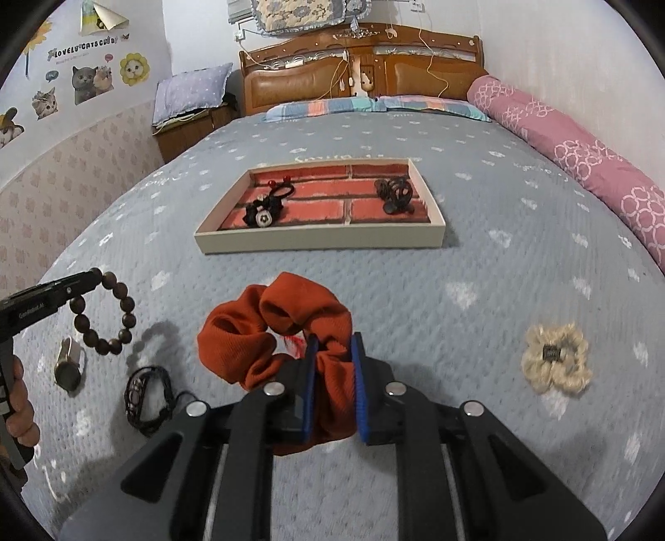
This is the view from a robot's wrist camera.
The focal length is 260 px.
Quick one: the spot at (464, 122) nearer the lens than the spot at (439, 87)? True or false? Answer: True
Camera-wise, the spot at (238, 62) or the spot at (246, 452), which is closer? Answer: spot at (246, 452)
For this image, determine the depth of the spot at (386, 127). Answer in millimetres. Number only. Answer: 845
the depth at the spot at (239, 433) in millimetres? Number only. Answer: 53
How far off is the spot at (239, 433) from the spot at (246, 452) in millimetres? Number only. Answer: 7
Give the depth of the spot at (336, 494) relative to the camera. Answer in millimetres. Number only. Answer: 126
So how far is the spot at (336, 494) from the spot at (439, 87) in millimetres? Number only. Answer: 1924
What's the straight distance from the spot at (464, 122) over to the spot at (238, 62) in millimetres? Number only. Answer: 1696
